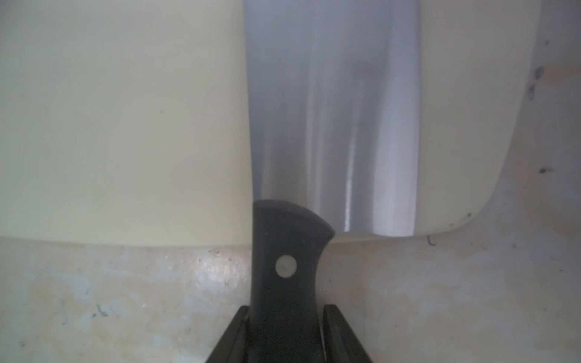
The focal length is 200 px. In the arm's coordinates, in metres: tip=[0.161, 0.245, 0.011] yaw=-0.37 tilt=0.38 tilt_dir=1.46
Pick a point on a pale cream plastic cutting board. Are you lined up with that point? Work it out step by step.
Pale cream plastic cutting board: pixel (126, 141)
Where the gripper would land: (289, 303)
Offset right in the image ≈ -0.074 m
Offset up in the image ≈ 0.069 m
Image right, in the arm's axes = (cos(yaw), sin(yaw)) = (cos(-0.37), sin(-0.37)) = (0.932, -0.362)
Image up, in the arm's axes = (-sin(yaw), cos(yaw)) = (0.362, 0.932)
Move = offset right × image right + offset up × image up = -0.074 × (0.932, -0.362) + 0.069 × (0.362, 0.932) = (-0.044, 0.091) m
Goal = tip + move = (0.161, 0.245) + (-0.044, 0.091) = (0.117, 0.336) m
Length of the move = √((-0.044)² + 0.091²) = 0.101 m
Lined up (within 0.02 m)? 0.101 ≥ 0.02, so no
